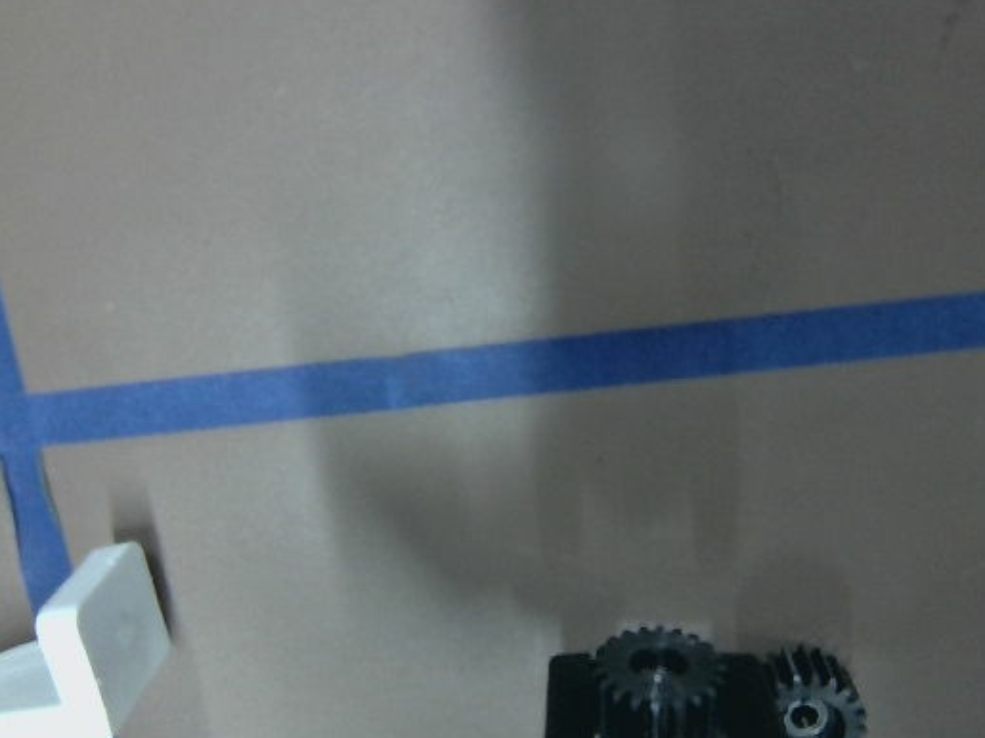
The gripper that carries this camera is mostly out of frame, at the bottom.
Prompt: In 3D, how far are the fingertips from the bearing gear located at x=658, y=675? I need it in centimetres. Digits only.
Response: 2.0

